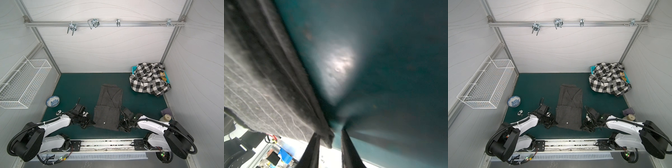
- the hem @ (326, 139) above/below tool axis (wrist cam): down 5 mm
- the hem @ (326, 139) depth (from camera): 96 mm
